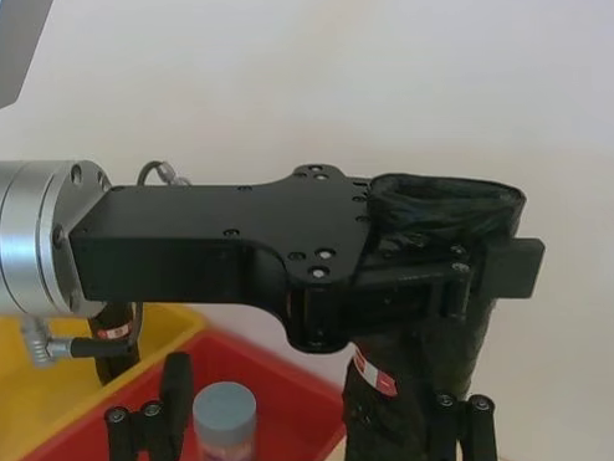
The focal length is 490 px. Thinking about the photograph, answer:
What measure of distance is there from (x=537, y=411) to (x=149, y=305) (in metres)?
0.369

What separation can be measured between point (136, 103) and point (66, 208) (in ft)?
1.014

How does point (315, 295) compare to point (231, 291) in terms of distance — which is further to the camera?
point (231, 291)

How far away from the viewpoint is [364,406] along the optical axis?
0.632ft

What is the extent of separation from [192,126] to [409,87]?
18.8 cm

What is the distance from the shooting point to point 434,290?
139 millimetres

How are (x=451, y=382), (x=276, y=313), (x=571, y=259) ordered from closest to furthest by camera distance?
(x=276, y=313), (x=451, y=382), (x=571, y=259)

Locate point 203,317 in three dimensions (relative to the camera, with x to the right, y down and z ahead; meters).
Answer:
(-0.106, 0.088, 0.488)

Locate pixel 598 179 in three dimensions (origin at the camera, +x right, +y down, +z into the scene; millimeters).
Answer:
(154, -27, 271)

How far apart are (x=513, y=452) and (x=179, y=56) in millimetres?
391

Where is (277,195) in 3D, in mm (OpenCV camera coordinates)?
(-11, -12, 176)

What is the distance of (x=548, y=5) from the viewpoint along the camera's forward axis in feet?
0.835

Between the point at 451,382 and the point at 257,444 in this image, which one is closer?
the point at 451,382

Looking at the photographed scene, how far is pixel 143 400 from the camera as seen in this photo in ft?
1.333

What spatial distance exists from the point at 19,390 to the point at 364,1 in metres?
0.465

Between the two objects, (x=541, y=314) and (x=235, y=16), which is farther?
(x=235, y=16)

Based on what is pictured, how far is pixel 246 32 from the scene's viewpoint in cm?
34.7

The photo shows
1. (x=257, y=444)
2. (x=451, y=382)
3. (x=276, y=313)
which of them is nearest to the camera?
(x=276, y=313)

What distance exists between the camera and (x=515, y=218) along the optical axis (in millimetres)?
156

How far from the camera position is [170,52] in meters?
0.389

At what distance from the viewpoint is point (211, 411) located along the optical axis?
14.25 inches

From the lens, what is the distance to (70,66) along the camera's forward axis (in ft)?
1.517

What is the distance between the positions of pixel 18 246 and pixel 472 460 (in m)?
0.147
